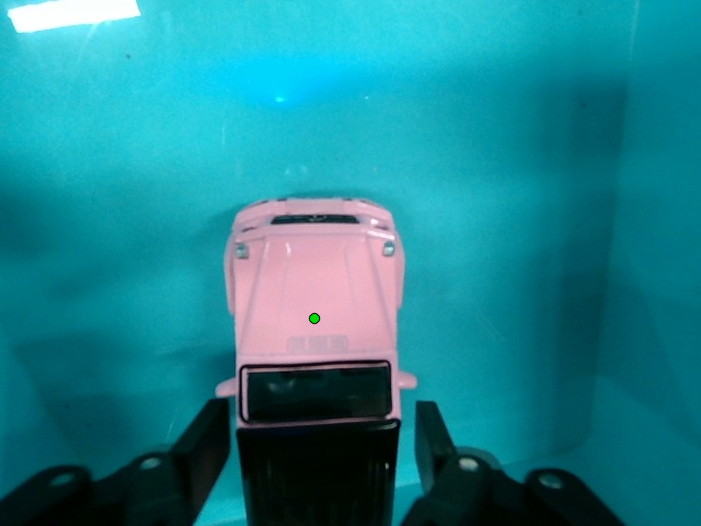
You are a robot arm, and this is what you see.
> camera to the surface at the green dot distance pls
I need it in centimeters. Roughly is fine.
12
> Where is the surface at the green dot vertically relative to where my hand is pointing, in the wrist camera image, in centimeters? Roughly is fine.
5 up
